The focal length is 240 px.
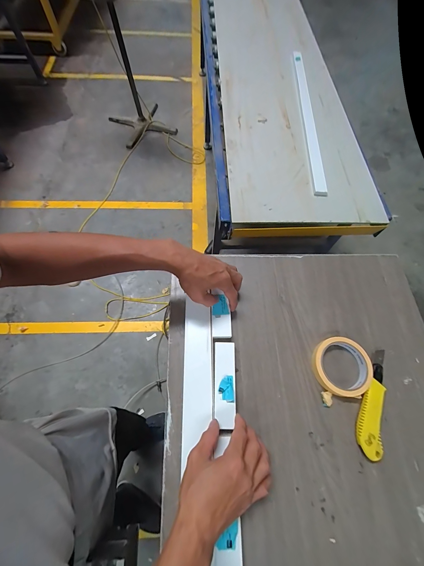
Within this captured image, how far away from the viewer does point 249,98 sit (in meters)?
1.211

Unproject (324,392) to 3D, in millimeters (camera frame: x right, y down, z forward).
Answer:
(192, 188, 416)

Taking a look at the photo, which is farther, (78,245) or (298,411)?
(298,411)

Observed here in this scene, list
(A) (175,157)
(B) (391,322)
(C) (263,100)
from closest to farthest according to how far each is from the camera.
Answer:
1. (B) (391,322)
2. (C) (263,100)
3. (A) (175,157)

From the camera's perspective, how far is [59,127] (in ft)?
6.597

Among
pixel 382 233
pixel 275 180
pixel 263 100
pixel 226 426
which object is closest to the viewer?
pixel 226 426

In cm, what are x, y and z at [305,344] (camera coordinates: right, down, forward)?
(17.6, 11.6, 45.7)

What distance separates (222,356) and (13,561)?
0.997ft

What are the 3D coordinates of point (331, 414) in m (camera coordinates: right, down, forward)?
(0.200, 0.219, 0.406)

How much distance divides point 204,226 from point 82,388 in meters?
1.174

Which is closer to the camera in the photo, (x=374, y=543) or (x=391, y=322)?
(x=374, y=543)

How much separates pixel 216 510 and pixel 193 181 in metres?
1.877

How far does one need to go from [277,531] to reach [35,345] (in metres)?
1.400

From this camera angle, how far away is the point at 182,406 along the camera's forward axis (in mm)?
401

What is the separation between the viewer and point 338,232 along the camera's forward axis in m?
0.979

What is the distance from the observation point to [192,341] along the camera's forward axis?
0.429m

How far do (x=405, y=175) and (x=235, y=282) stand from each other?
7.331ft

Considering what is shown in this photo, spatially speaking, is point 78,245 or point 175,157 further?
point 175,157

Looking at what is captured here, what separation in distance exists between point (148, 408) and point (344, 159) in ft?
4.819

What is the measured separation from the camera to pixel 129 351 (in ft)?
4.295

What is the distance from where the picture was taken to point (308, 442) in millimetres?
390

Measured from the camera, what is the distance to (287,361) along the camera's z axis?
1.454 ft

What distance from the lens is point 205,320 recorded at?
0.443 m
